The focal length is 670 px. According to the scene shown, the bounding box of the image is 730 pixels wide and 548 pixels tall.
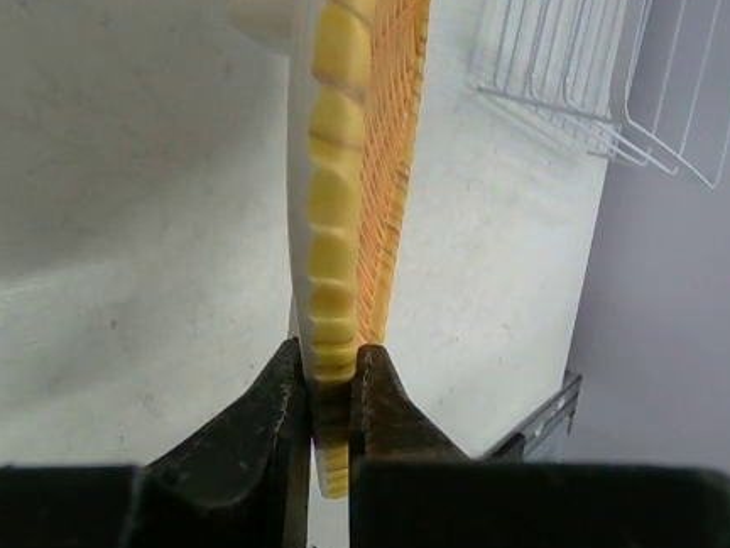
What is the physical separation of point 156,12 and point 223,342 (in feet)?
0.508

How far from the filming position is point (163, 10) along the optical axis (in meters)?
0.256

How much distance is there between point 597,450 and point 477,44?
2.164 feet

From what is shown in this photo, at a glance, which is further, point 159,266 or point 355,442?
point 159,266

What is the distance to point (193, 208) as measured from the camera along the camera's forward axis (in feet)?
0.964

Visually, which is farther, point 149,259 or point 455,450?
point 149,259

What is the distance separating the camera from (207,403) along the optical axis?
0.332 m

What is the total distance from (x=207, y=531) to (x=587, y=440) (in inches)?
38.05

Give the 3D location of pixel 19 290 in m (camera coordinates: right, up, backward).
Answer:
(-0.125, -0.006, -0.237)

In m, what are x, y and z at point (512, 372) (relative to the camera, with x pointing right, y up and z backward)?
(0.156, -0.104, -0.700)

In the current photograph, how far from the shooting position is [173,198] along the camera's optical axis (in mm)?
283

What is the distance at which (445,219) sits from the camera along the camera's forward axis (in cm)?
49.0

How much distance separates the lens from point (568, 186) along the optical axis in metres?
0.696

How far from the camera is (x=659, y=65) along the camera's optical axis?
778 millimetres

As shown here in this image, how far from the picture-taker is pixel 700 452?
83.3 centimetres

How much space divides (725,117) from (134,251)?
715 mm

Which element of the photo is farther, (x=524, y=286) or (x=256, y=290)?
(x=524, y=286)
